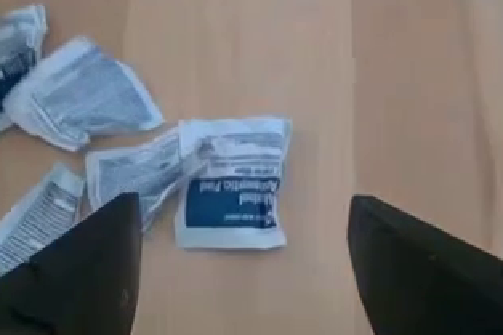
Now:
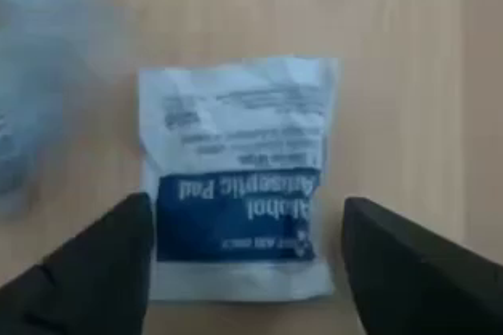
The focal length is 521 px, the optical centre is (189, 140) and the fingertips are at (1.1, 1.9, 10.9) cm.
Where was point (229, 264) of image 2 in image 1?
[227, 228]
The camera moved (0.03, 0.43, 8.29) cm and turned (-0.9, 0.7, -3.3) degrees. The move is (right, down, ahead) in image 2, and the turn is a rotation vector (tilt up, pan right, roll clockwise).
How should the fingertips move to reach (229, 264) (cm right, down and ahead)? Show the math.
Match in image 1: (227, 228)
Lens distortion: small
With the camera's turn undone = (227, 228) rotated by (0.9, -0.7, 3.3) degrees = (216, 221)
Parallax in y = 221 - 264 = -43 px
Pixels from centre = 221 - 140 = 81 px
Depth = (focal length × move down - pixels from centre × move ahead) / parallax = (521 × 0.43 - 81 × 8.29) / (-43) = (224.03 - 671.49) / (-43) = -447.46 / (-43) = 10.4 cm
Right of the camera = (x - centre x) × depth / focal length = (229 - 189) × 10.4 / 521 = 0.8 cm
Down from the camera = (y - centre y) × depth / focal length = (264 - 140) × 10.4 / 521 = 2.5 cm
From the fingertips = (right, down, depth) - fingertips = (0.8, 2.5, 10.4) - (1.1, 1.9, 10.9) = (-0.3, 0.6, -0.5) cm
Would closing now pinch that exact spot? yes
